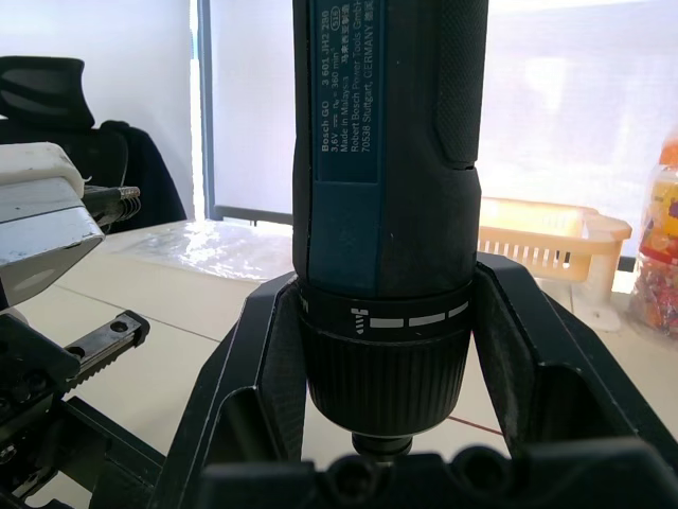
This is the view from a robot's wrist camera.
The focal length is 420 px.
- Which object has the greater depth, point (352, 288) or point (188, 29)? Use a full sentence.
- In this photo, of point (352, 288) and point (188, 29), the more distant one is point (188, 29).
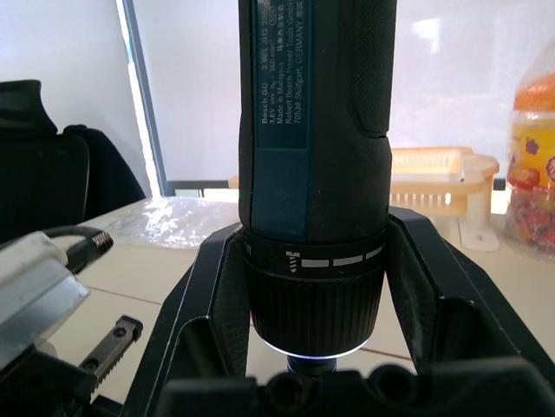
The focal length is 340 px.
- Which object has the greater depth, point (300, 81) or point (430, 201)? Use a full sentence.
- In this photo, of point (300, 81) and point (430, 201), the more distant one is point (430, 201).
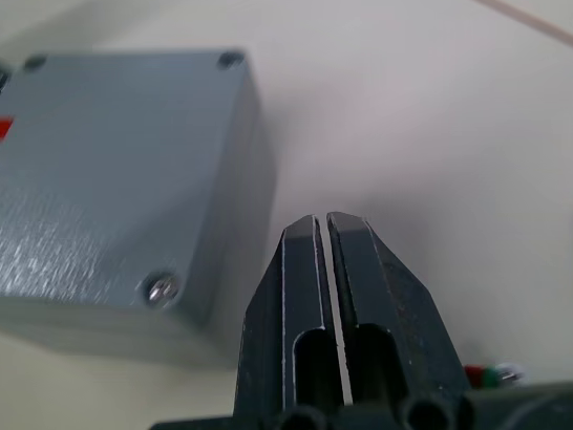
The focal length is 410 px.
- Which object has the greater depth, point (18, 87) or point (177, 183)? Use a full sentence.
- In this photo, of point (18, 87) and point (177, 183), the more distant one is point (18, 87).
